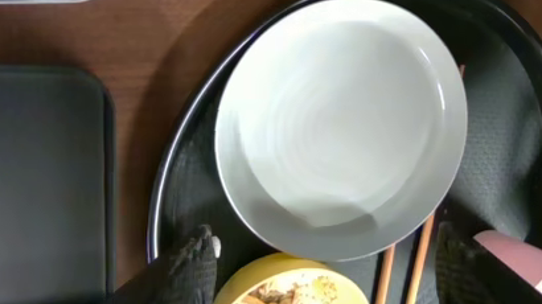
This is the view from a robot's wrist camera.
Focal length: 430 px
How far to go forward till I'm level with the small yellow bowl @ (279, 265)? About 14.4 cm
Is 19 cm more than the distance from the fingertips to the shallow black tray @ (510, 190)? No
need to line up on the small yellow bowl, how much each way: Left 3.4 cm; down 16.4 cm
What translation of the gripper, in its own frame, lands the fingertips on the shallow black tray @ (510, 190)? Right 16.9 cm; down 18.3 cm; forward 24.8 cm
